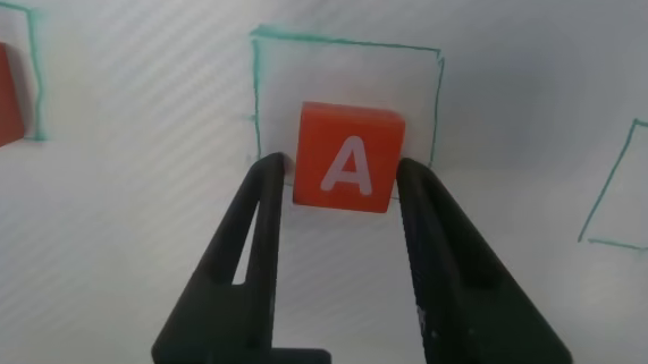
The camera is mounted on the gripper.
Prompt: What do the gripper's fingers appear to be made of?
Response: Black plastic or rubber

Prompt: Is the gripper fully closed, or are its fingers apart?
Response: Partly open, fingers apart

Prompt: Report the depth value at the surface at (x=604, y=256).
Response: 0.141 m

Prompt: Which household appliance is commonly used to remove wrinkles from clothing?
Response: An iron

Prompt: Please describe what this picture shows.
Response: A dark two-fingered gripper is positioned around a red-orange block bearing a white letter A, above a pale surface marked with green hand-drawn outlines, with part of another reddish object at the left edge.

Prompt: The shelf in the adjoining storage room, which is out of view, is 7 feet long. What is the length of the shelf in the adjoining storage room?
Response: The shelf is 7 feet long.

